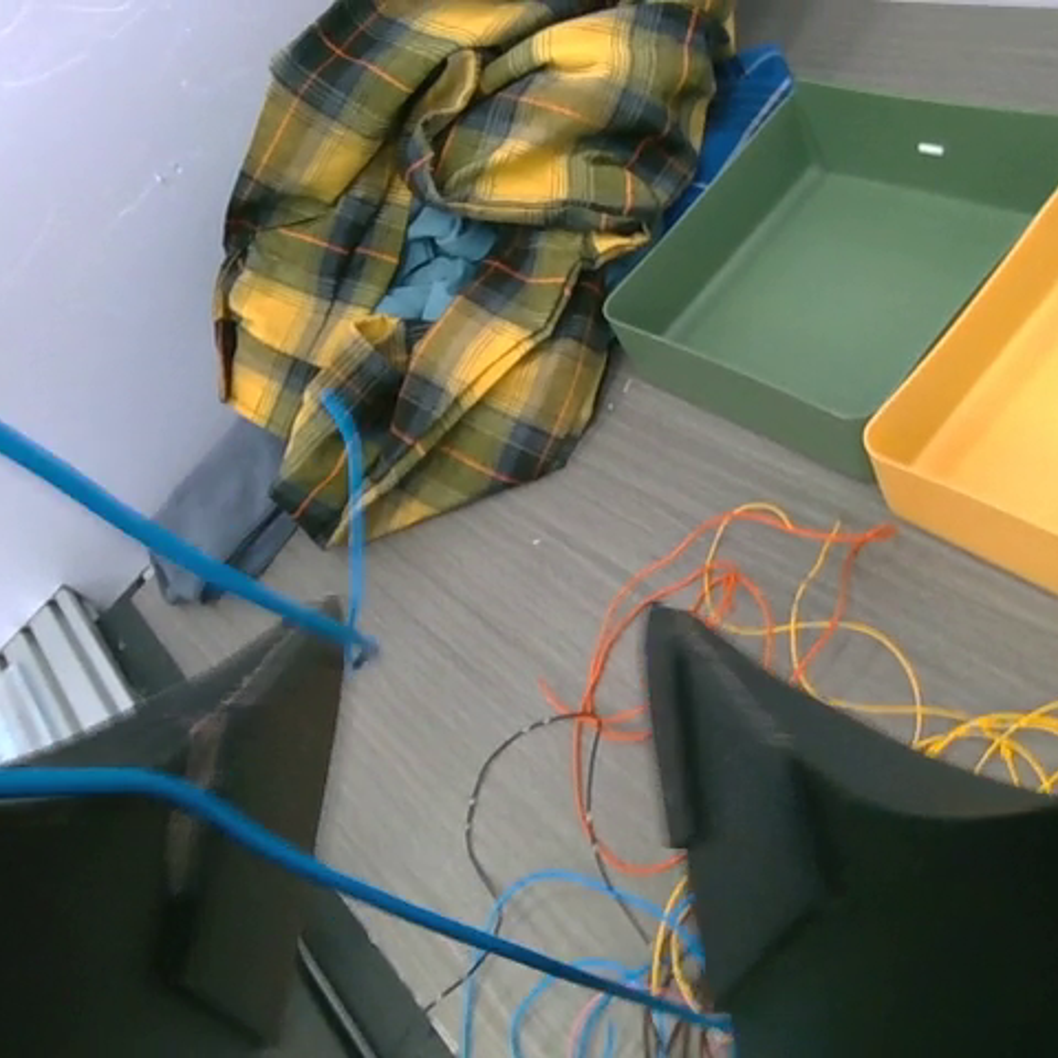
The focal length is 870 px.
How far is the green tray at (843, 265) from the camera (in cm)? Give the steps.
Real size ≈ 20.7 cm
Edges: (723, 415), (926, 103)
Size in pixels = √((926 − 723)² + (415 − 103)²) = 372 px
Distance from the camera = focal length × real size ÷ size in pixels = 870 × 20.7 ÷ 372 = 48.4 cm
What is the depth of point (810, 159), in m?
0.561
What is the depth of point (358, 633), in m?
0.542
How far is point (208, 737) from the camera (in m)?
0.086
